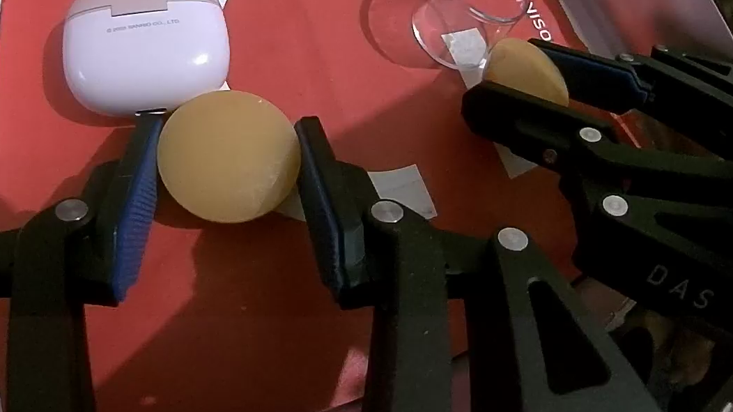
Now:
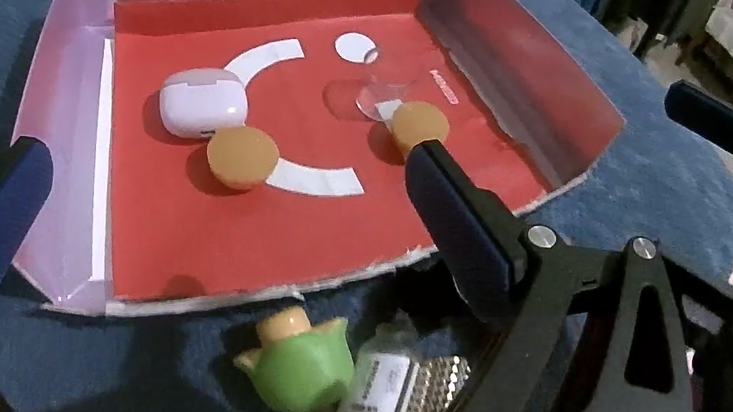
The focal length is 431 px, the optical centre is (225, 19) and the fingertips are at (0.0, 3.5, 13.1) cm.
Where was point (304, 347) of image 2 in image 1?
out of view
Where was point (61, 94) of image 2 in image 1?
out of view
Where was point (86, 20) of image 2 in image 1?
out of view
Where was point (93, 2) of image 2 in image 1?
out of view
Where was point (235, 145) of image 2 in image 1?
[206, 143]
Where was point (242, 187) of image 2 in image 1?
[226, 220]
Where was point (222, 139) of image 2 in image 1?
[181, 129]
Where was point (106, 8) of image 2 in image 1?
out of view
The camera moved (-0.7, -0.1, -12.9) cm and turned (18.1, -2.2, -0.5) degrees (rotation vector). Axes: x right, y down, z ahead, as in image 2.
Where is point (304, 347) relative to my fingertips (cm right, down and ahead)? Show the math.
Same point in image 1: out of view, so can't triangulate
Depth ≈ 12.3 cm
Right of the camera ≈ 2.9 cm
Down from the camera ≈ 12.1 cm
Offset = (right, down, depth) - fingertips = (2.9, 12.1, 12.3) - (0.0, 3.5, 13.1) = (2.9, 8.6, -0.8) cm
Between the fingers? no
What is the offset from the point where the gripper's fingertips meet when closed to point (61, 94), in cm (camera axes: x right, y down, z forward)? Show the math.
Same point in image 1: out of view, so can't triangulate
Depth ≈ 25.1 cm
Right of the camera ≈ -10.1 cm
Down from the camera ≈ 4.6 cm
Offset = (right, down, depth) - fingertips = (-10.1, 4.6, 25.1) - (0.0, 3.5, 13.1) = (-10.1, 1.1, 12.0) cm
Between the fingers? no
